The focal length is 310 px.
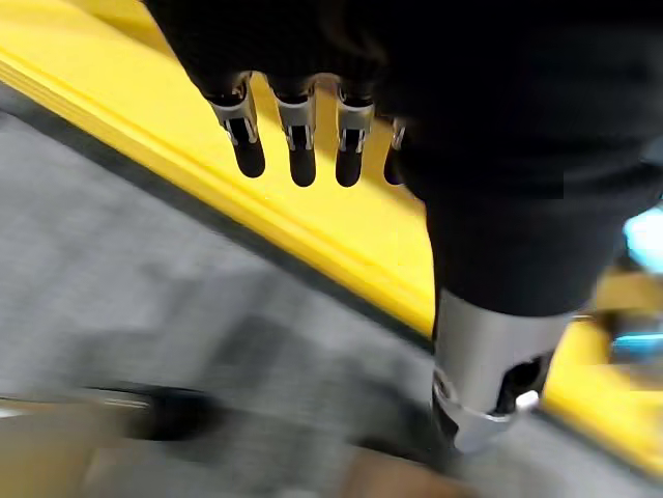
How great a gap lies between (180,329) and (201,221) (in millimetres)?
185

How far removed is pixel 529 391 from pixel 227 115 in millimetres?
145

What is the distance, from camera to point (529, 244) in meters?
0.060

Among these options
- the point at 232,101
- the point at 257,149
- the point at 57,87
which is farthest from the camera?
the point at 57,87

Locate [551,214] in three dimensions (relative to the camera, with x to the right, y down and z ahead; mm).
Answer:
(37, -8, 55)

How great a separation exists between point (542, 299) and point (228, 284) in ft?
1.688

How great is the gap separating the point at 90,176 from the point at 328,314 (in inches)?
17.66

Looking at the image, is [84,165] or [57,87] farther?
[84,165]

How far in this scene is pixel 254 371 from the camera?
494 mm

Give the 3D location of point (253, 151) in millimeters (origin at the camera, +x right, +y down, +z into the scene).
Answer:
(-46, -55, 162)

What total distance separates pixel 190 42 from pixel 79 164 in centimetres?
58.2

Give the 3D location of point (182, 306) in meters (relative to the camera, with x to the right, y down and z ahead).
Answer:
(-0.245, 0.075, 0.482)

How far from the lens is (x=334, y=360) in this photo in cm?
55.0

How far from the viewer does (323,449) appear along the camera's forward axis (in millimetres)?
486

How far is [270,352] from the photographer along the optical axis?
51.6 centimetres

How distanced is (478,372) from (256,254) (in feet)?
1.676

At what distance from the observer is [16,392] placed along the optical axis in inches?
14.48

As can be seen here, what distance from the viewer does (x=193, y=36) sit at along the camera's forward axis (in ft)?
0.226

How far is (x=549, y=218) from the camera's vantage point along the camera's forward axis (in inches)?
2.18

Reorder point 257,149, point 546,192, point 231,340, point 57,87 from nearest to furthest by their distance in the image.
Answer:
point 546,192 < point 257,149 < point 57,87 < point 231,340

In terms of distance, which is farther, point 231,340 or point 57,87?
point 231,340

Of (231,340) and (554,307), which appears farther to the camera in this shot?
(231,340)

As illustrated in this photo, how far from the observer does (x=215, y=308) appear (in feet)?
1.649
